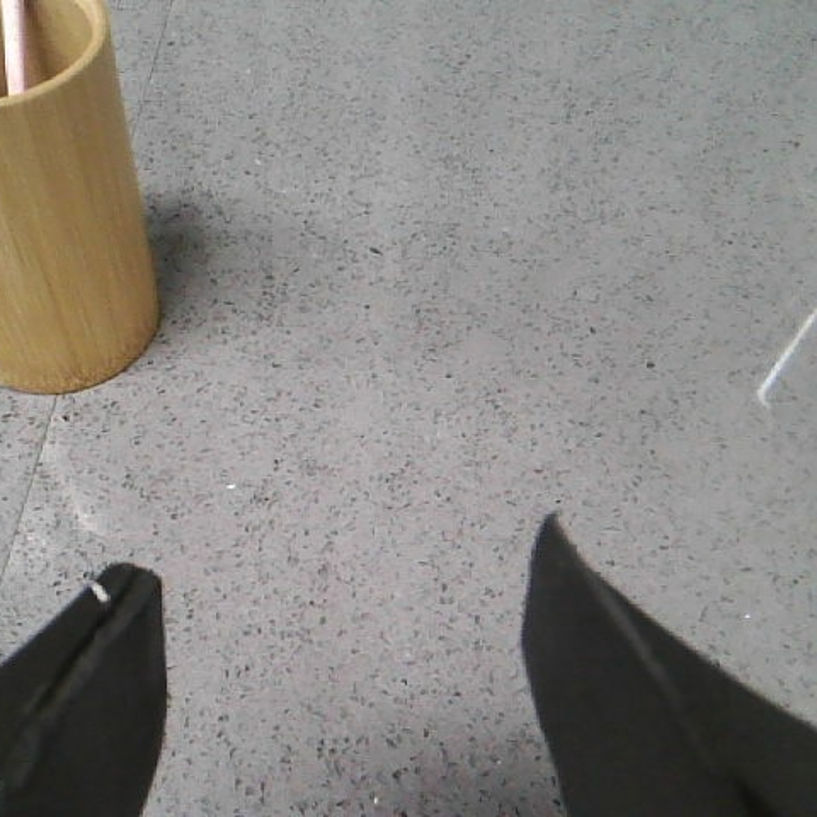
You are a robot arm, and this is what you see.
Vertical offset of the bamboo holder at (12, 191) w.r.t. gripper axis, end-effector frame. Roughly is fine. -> Go 4cm up.
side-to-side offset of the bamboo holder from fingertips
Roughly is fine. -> 10cm left, more or less.
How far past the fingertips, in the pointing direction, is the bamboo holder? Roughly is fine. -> Estimated 15cm.
